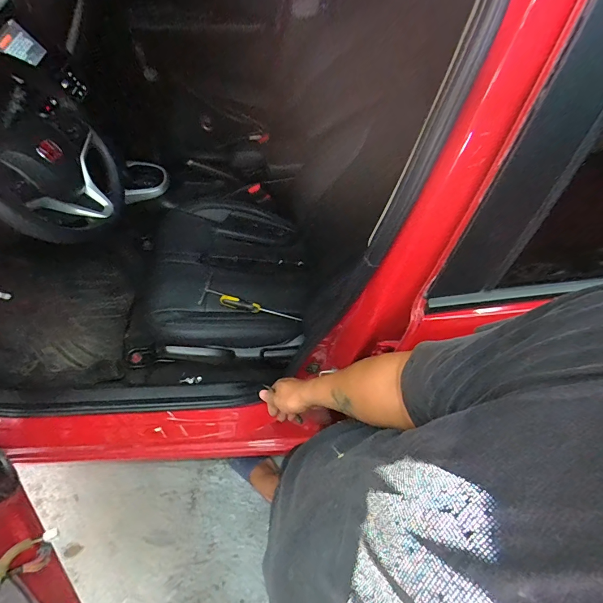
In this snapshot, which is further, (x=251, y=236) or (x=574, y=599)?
(x=251, y=236)

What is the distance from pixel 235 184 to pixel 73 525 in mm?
1295

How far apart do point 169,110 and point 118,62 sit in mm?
277

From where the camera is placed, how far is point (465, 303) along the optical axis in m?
0.50

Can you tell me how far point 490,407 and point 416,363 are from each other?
0.546ft

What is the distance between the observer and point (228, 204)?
4.334ft

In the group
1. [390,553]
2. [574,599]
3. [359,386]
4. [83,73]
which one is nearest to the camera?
[574,599]

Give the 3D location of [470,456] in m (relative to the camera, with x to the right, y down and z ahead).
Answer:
(0.102, 0.094, 0.216)

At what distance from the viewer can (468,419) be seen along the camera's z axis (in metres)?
0.24

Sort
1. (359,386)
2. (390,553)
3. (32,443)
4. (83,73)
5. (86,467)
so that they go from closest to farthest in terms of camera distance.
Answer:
(390,553) < (359,386) < (32,443) < (86,467) < (83,73)

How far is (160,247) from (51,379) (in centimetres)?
56.3

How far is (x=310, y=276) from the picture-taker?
46.32 inches

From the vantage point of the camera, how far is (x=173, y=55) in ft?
5.17

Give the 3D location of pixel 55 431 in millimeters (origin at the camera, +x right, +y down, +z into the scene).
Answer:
(-747, 394, 1088)

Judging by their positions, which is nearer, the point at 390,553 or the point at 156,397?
the point at 390,553

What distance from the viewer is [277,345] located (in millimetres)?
1021

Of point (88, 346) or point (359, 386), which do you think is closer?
point (359, 386)

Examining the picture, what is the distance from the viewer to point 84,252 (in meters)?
1.30

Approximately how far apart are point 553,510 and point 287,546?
283mm

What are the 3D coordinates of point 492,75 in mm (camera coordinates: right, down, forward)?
(177, -210, 332)

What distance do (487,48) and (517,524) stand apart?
14.99 inches

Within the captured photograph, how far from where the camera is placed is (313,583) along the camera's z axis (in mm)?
304

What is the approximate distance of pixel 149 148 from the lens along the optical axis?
169.1 cm
